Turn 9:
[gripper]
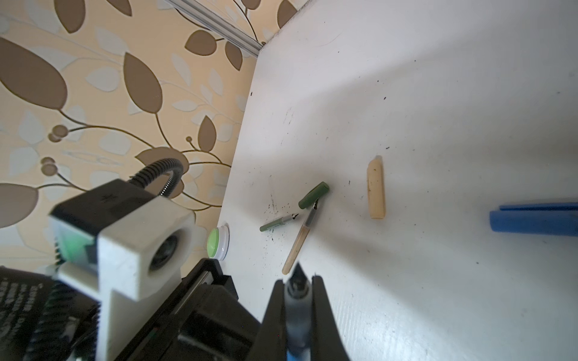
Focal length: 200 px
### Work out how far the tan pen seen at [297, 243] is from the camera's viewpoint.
Around 11.6 in.

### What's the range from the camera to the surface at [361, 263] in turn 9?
Around 8.4 in.

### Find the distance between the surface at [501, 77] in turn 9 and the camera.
Around 6.0 in.

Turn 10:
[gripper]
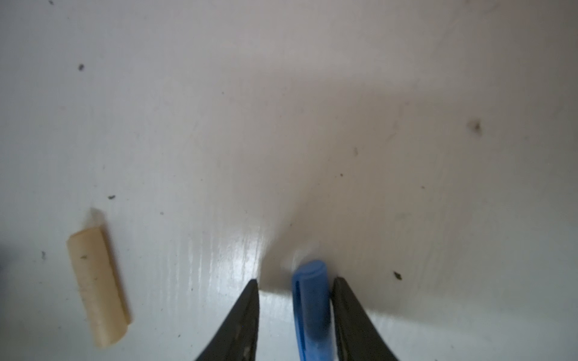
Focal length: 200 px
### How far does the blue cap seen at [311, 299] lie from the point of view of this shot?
Around 3.4 in.

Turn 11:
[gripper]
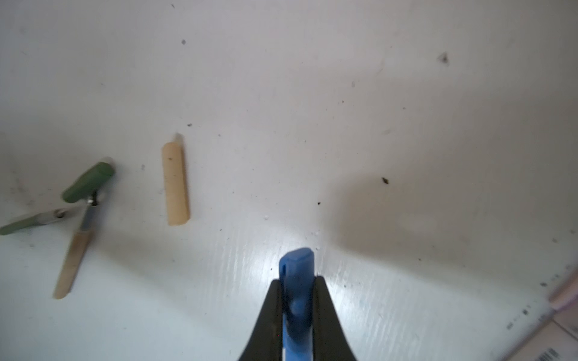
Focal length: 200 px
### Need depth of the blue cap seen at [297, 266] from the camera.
Around 3.4 in.

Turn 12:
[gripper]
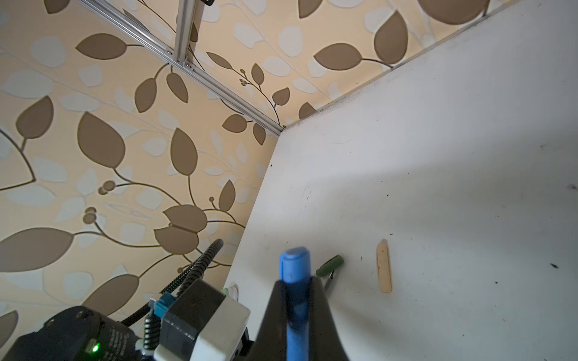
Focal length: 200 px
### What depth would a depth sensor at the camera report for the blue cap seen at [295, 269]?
Around 3.4 in.

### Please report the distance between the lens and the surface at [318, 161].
Around 20.5 in.

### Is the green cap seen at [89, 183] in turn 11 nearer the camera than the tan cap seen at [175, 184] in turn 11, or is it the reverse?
The tan cap.

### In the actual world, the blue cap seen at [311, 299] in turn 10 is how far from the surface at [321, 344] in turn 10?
Around 0.8 in.

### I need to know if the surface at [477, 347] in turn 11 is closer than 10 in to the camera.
Yes.

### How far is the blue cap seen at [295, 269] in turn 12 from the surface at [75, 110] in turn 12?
Around 31.2 in.

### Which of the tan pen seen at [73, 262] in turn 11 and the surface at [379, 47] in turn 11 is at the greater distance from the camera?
The tan pen seen at [73, 262] in turn 11.

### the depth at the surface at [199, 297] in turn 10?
Around 4.1 in.

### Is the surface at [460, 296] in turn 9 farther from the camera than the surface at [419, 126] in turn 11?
Yes.

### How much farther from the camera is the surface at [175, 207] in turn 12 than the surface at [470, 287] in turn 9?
20.7 in.

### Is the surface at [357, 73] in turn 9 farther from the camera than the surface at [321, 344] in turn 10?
Yes.

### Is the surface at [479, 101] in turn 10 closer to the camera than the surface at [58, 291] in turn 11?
Yes.

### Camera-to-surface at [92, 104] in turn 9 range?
Around 20.6 in.

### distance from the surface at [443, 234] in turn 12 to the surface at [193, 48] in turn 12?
Around 30.4 in.

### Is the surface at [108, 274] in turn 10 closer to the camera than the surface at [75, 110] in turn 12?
Yes.

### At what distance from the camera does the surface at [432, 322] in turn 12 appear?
Around 8.4 in.

